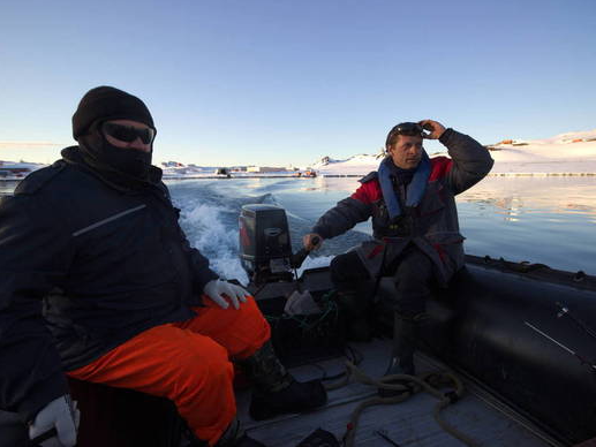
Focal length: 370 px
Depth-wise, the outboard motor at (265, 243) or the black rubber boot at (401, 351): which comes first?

The black rubber boot

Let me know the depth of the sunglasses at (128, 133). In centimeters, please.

Approx. 107 cm

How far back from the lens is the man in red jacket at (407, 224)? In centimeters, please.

Approx. 157 cm

